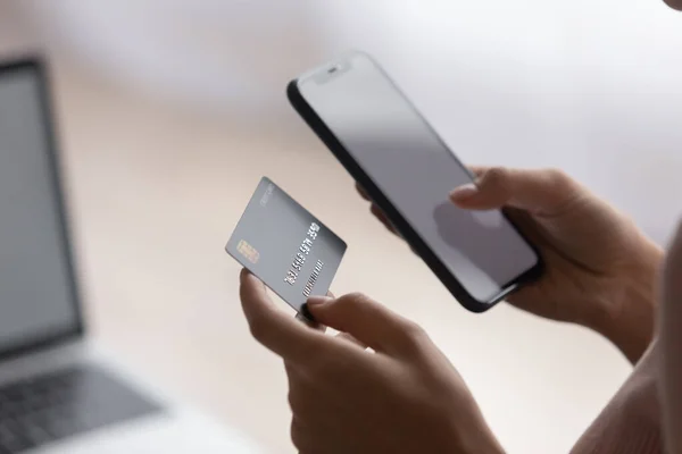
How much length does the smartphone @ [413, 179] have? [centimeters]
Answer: I'd say 14.3 cm.
